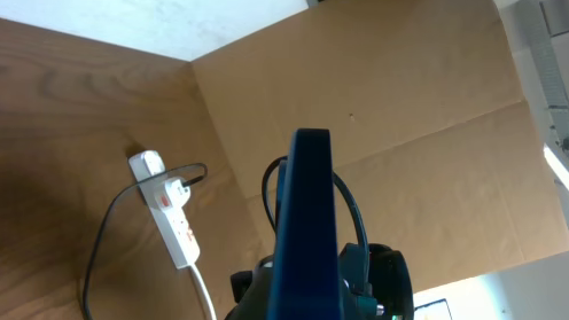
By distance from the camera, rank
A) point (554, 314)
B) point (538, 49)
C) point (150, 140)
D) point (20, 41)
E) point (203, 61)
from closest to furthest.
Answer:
point (20, 41), point (150, 140), point (203, 61), point (538, 49), point (554, 314)

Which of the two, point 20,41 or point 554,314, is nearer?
point 20,41

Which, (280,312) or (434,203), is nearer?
(280,312)

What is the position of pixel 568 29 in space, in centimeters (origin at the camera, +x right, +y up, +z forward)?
(208.2, 95.9, 259.2)

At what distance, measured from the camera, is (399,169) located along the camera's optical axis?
0.95m

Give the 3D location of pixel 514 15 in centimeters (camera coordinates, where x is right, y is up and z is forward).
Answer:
(198.7, 124.9, 308.2)

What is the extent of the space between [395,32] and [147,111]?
1.972 feet

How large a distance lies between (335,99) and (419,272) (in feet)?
1.68

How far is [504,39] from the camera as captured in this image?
84.4 cm

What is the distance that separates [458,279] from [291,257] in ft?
3.44

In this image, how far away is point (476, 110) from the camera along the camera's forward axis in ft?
2.91

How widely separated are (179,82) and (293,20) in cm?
32.5

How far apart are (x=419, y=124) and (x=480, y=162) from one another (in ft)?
0.59

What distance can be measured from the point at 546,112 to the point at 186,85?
3328 mm

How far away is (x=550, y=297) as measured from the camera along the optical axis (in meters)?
3.27

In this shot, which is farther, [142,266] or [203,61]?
[203,61]

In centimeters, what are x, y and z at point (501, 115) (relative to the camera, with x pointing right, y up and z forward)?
(53.0, 10.9, 87.7)

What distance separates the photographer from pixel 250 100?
3.300 ft

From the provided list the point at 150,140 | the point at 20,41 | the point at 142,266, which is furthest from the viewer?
the point at 150,140

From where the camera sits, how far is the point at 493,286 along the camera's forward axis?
10.945 feet

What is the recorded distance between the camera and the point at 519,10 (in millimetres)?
3025

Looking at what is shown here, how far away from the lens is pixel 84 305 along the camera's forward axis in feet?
1.47

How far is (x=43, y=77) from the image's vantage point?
51.4 cm
